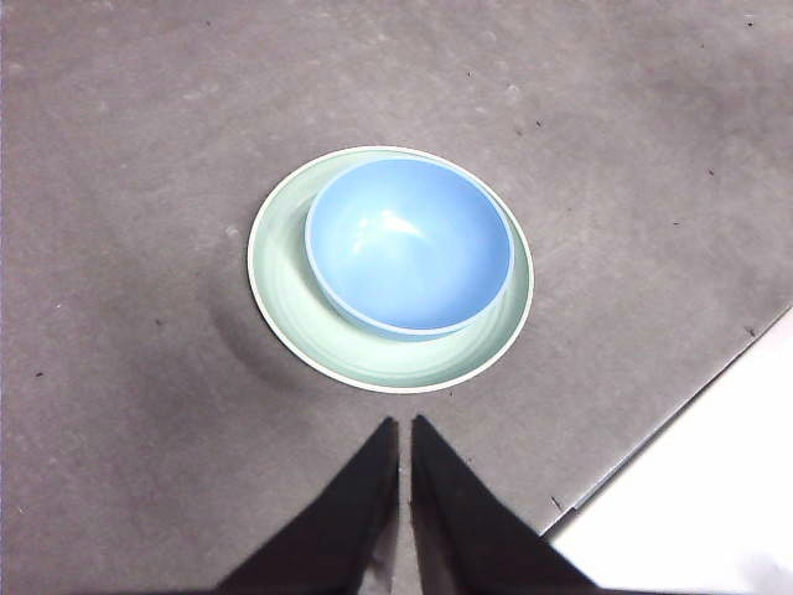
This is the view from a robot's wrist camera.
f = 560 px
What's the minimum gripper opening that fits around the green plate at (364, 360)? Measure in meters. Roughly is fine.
0.20 m.
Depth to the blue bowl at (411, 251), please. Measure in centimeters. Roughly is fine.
42 cm.
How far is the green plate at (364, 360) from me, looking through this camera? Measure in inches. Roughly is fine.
14 in.
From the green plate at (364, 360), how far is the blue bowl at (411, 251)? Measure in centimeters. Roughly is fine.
10 cm.
